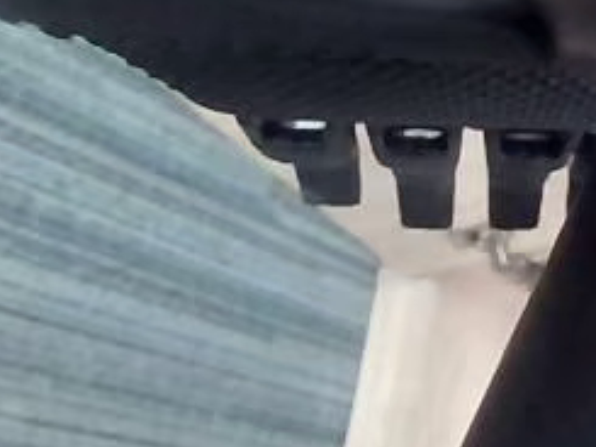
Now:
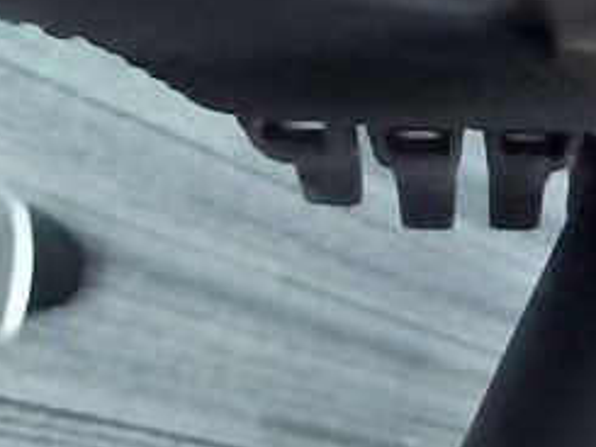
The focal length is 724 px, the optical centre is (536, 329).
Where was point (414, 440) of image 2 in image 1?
out of view
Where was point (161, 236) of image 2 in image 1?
out of view
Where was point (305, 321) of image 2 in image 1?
out of view
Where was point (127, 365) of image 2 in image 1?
out of view
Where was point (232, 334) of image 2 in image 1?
out of view
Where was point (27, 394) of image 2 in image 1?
out of view
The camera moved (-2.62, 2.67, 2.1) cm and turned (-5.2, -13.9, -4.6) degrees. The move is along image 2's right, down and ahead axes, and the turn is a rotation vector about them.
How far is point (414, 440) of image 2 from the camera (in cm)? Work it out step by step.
Match in image 1: out of view, so can't triangulate
Depth ~ 57.9 cm
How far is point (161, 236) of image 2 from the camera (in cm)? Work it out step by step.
Match in image 1: out of view, so can't triangulate
Depth ~ 47.5 cm
